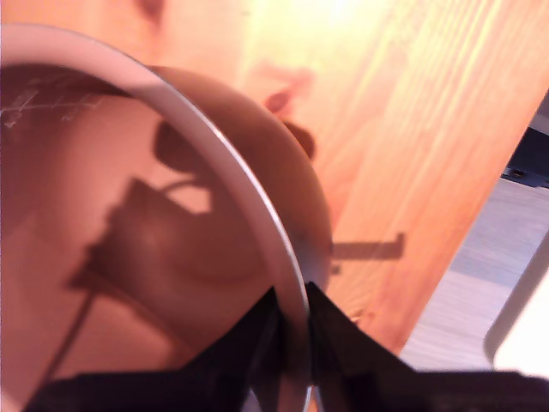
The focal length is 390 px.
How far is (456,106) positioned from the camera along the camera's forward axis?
23.7 centimetres

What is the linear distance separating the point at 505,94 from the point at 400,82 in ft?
0.211

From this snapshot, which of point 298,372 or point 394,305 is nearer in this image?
point 298,372

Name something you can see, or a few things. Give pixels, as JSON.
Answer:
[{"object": "pot", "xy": [164, 249]}]

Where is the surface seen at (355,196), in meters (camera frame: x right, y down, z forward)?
(0.053, -0.005, 0.261)

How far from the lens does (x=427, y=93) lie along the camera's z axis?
23.4 centimetres

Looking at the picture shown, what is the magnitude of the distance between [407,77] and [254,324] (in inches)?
7.40

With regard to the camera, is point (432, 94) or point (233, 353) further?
point (432, 94)

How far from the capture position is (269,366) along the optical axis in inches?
3.88

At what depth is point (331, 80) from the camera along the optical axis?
0.234 meters

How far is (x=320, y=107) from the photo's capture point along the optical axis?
0.786ft

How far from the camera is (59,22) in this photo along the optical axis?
229 mm

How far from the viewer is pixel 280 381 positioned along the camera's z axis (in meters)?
0.111

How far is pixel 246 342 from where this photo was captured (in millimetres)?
91

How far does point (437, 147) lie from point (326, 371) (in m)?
0.194

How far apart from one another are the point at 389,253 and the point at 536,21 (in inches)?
6.51

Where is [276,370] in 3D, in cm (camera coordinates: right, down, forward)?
(0.0, 4.6, 10.9)

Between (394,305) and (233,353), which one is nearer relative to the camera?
(233,353)
